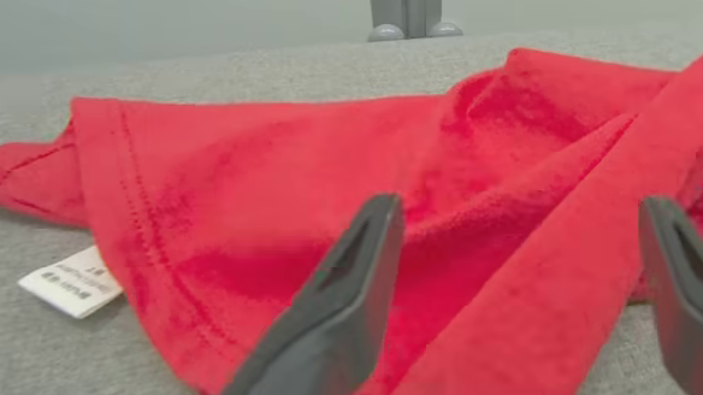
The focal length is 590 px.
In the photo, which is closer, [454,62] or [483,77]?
[483,77]

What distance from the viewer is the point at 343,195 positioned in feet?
0.633

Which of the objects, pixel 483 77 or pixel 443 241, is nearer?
pixel 443 241

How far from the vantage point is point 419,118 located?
8.83 inches

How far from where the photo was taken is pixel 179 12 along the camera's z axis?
592 mm

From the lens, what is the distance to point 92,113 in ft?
0.792

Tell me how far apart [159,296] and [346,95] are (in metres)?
0.137

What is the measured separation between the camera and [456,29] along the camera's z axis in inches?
24.82

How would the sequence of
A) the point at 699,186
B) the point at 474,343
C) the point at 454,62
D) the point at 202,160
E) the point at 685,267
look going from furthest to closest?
1. the point at 454,62
2. the point at 202,160
3. the point at 699,186
4. the point at 474,343
5. the point at 685,267

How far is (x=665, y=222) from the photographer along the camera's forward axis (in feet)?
0.280

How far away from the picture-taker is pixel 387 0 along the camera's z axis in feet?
1.995

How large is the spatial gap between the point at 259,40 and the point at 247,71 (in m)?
0.316

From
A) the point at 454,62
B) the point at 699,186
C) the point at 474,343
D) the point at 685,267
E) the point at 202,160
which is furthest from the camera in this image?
the point at 454,62

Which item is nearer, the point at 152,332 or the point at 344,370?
the point at 344,370

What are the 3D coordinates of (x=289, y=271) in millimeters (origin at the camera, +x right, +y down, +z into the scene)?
(-17, 21, 183)

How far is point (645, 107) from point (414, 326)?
10.0 centimetres

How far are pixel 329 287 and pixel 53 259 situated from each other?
0.516ft

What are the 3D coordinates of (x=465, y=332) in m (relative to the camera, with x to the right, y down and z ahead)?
(0.028, 0.033, 0.141)

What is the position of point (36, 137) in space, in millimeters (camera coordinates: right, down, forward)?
(-126, -25, 276)

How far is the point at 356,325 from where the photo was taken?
0.280 ft

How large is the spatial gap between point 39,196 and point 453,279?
144 mm

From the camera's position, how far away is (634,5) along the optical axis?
2.085ft

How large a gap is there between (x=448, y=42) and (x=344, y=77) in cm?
7.2
